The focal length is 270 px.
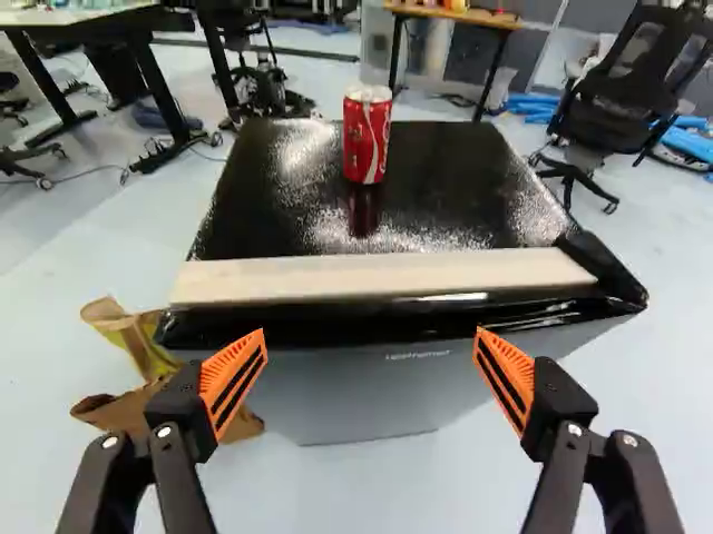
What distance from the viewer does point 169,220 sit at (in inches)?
56.37

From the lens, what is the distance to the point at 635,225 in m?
1.66

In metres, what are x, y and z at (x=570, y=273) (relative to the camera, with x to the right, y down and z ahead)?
(0.226, -0.008, 0.292)

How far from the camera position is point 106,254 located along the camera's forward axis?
1.27 metres

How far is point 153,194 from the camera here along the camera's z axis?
1.56 meters

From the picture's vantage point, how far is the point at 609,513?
0.09 m

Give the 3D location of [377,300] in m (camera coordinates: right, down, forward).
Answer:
(0.010, 0.021, 0.258)

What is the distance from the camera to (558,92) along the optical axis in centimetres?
254.3

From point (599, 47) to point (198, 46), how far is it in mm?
4537

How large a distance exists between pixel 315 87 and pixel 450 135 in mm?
2937

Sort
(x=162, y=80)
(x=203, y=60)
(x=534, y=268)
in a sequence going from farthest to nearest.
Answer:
1. (x=203, y=60)
2. (x=162, y=80)
3. (x=534, y=268)

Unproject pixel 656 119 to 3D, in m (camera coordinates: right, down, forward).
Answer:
(1.530, -0.850, 1.338)

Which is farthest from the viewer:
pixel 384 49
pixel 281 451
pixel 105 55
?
pixel 384 49

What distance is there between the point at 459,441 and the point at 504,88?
2915 millimetres

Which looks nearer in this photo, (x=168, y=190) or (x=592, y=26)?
(x=168, y=190)

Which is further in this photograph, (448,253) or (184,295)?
(448,253)

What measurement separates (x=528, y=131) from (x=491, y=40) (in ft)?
2.84

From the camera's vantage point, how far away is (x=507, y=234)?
0.33m

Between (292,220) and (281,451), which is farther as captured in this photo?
(281,451)

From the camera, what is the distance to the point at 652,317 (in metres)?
1.23

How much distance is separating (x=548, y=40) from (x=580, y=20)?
0.827 feet

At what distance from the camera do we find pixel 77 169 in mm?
1684

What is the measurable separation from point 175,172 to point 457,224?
2.02 metres
